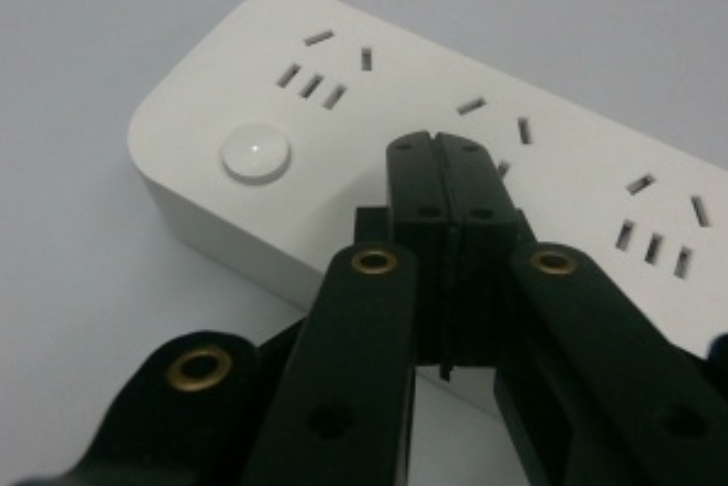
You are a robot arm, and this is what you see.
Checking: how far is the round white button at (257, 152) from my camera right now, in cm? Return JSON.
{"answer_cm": 11.6}

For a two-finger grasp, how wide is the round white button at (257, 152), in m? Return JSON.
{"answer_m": 0.015}

